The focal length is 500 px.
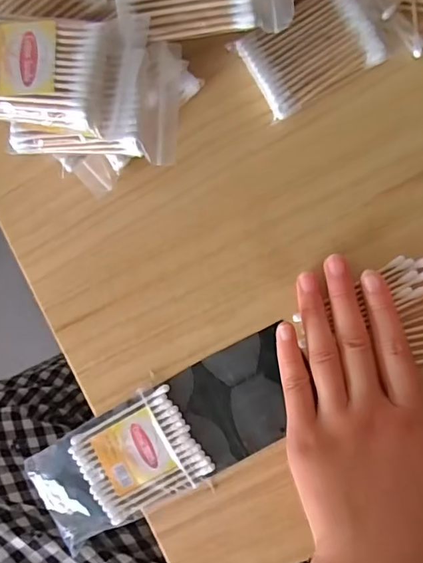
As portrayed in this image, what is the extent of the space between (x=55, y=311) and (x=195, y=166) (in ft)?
0.42

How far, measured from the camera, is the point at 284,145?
1.001 ft

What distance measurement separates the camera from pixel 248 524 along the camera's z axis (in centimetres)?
29.0

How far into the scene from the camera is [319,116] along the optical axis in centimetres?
30.2

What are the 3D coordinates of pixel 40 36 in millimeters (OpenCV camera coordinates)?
(-86, -123, 250)

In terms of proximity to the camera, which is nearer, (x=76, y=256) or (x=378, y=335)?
(x=378, y=335)

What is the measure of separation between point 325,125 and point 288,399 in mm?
161

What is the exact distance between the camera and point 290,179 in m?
0.30

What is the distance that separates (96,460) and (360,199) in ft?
0.73

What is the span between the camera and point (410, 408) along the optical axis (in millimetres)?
263

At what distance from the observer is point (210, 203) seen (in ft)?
1.02

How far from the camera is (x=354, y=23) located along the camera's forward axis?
29.8 cm

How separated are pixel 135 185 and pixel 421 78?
18.2 cm

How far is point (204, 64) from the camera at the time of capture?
317mm

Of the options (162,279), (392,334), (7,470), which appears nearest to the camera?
(392,334)

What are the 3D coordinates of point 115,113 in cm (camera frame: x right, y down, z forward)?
(-4.9, -8.6, 25.4)

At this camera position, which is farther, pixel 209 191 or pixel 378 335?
pixel 209 191

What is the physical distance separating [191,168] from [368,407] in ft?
0.57

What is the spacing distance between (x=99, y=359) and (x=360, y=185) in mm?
191

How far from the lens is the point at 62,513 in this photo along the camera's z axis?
30.3cm

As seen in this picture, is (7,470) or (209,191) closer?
(209,191)

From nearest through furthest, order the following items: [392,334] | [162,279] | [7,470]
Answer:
[392,334], [162,279], [7,470]

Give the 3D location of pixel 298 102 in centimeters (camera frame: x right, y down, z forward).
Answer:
(5.2, -10.6, 30.1)
